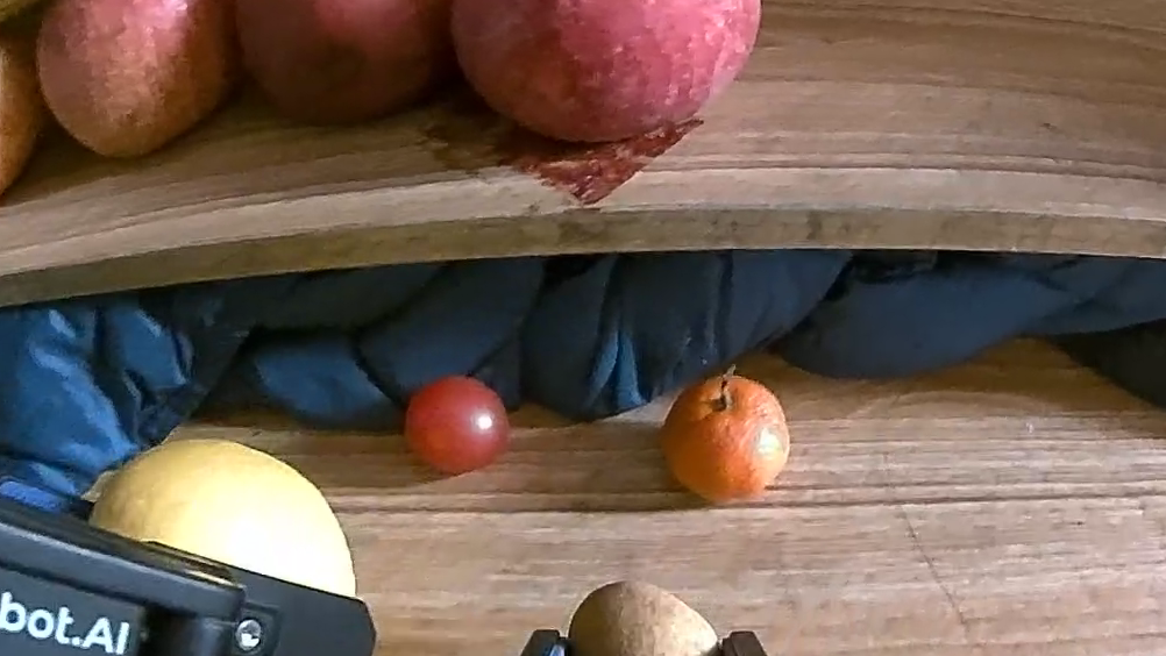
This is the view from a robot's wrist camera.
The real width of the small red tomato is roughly 1.0 in.
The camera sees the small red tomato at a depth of 8.2 in.
